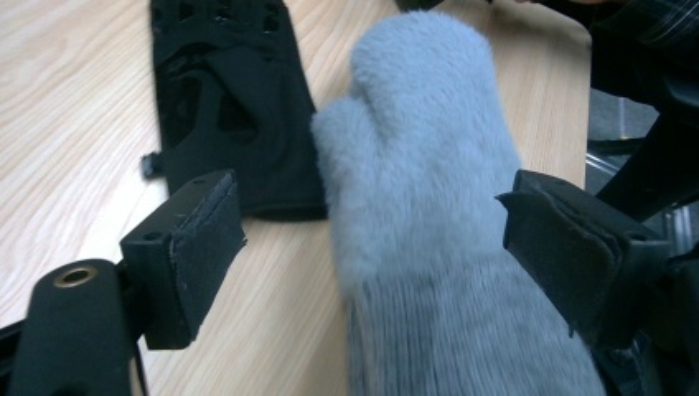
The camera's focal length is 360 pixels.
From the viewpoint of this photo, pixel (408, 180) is 18.6 centimetres away.
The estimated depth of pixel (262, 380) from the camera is 16.0 centimetres.
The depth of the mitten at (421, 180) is 18.6 centimetres.
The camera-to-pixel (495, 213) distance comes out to 18.4 centimetres.
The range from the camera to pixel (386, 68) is 21.0 centimetres.
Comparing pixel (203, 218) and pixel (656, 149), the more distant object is pixel (656, 149).
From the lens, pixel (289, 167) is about 19.7 centimetres away.
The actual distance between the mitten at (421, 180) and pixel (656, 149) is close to 35.3 centimetres.
